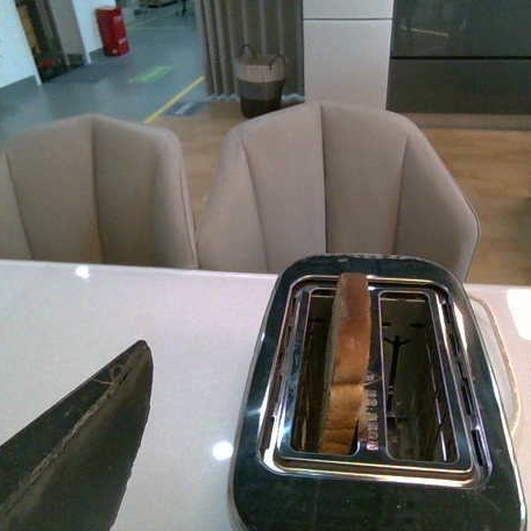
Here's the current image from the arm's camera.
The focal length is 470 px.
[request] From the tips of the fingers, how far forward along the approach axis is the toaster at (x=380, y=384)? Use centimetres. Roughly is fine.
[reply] The toaster at (x=380, y=384) is 13 cm ahead.
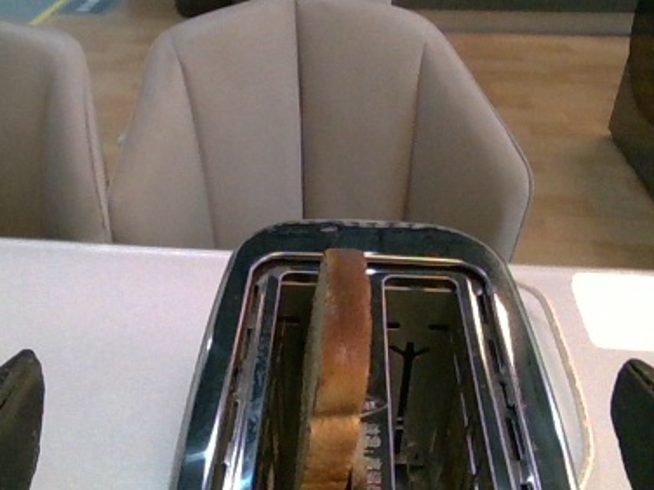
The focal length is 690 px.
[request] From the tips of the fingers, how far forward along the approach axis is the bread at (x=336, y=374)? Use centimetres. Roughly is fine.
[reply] The bread at (x=336, y=374) is 12 cm ahead.
